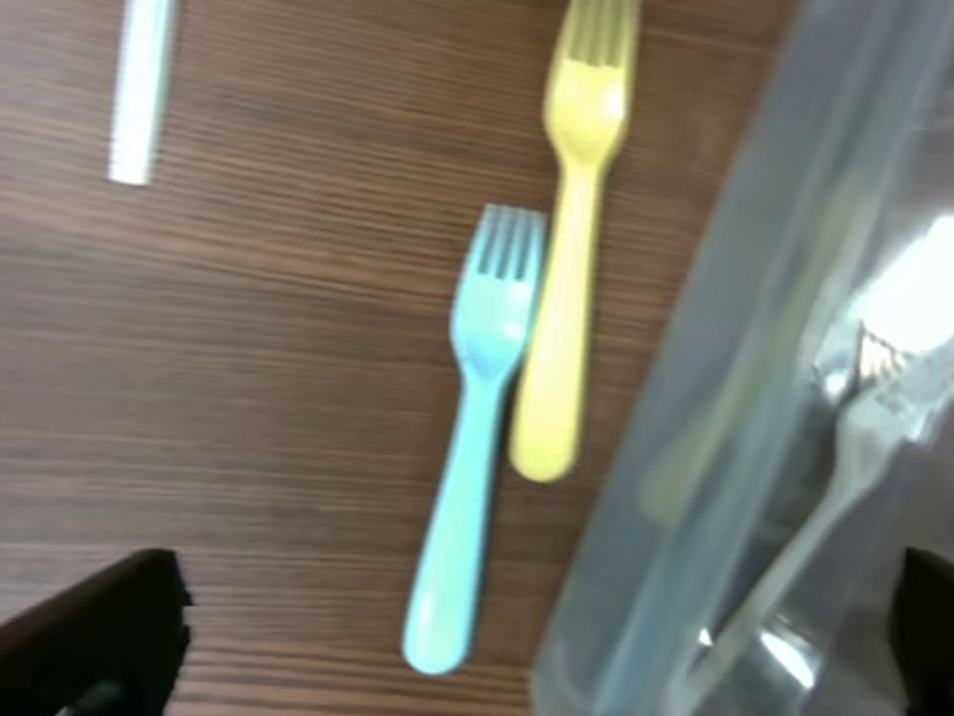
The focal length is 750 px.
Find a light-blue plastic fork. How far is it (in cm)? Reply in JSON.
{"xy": [486, 325], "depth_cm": 24.1}
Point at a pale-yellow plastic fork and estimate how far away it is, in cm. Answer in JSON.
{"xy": [593, 67], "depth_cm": 23.8}
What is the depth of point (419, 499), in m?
0.25
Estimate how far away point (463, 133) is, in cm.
23.7
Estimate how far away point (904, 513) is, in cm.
28.3
